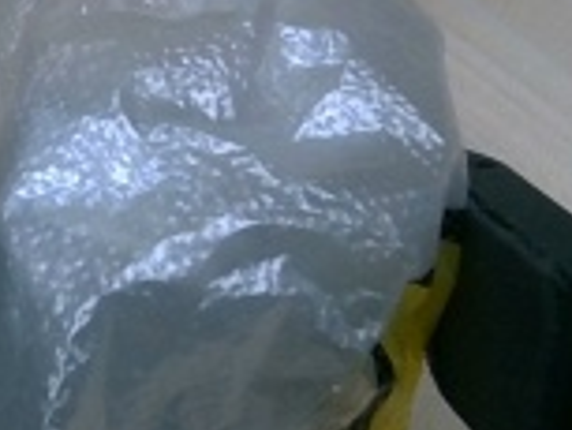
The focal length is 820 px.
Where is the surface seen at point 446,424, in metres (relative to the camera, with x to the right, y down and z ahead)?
(0.025, 0.034, 0.144)

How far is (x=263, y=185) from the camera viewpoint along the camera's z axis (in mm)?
74

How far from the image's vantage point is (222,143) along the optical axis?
0.075 m

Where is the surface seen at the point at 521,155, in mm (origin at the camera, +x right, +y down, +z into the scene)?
(43, -12, 162)

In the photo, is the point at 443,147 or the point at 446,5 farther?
the point at 446,5

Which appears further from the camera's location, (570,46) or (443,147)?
(570,46)

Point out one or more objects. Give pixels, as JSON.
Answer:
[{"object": "crumpled clear plastic bag", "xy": [207, 237]}]

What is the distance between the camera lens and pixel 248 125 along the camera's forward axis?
76mm

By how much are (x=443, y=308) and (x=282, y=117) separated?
1.20 inches

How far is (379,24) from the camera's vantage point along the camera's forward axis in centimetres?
8.7

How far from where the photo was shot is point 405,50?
8.7 centimetres

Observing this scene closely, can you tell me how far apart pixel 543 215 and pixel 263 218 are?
0.102 feet

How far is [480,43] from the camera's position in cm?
17.0

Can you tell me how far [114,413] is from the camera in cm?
6.9

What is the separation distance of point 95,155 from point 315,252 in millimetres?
21

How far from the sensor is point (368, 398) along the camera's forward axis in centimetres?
7.9
